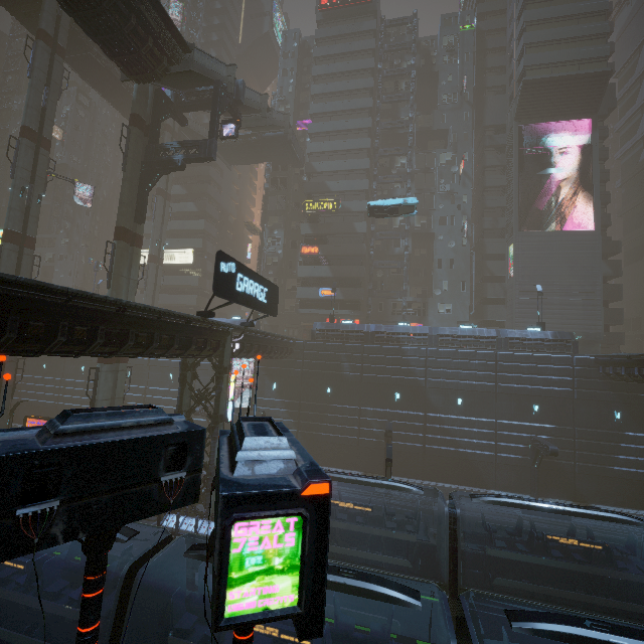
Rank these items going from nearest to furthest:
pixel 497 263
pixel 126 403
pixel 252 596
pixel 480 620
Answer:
pixel 252 596 < pixel 480 620 < pixel 126 403 < pixel 497 263

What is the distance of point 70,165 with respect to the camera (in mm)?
58688

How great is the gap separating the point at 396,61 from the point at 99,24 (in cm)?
4395

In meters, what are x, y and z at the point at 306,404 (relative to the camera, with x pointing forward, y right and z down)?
(32.06, -1.55, 8.17)

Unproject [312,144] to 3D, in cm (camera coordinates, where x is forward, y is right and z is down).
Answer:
(4584, -136, -2529)

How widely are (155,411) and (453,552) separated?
1414cm

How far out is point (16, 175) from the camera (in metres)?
26.5

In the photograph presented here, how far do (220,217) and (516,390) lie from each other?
49783mm

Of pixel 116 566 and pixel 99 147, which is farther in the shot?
pixel 99 147

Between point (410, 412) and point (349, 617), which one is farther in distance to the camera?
point (410, 412)

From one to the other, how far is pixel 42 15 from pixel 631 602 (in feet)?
179

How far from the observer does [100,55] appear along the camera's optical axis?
115 feet

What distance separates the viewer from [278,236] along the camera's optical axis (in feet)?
154

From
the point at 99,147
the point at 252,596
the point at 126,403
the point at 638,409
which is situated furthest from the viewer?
the point at 99,147

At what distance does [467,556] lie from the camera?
48.0 ft

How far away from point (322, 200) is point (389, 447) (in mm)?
35221

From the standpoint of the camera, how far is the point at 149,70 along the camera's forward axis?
20484 millimetres

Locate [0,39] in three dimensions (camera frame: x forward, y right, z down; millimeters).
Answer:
(76938, -76817, -67441)

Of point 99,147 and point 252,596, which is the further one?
point 99,147

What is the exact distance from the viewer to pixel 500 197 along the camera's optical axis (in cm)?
4384

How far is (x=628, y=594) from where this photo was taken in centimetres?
1290

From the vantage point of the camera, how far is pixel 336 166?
44656 mm

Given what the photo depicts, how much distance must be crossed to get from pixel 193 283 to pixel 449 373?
38908 mm
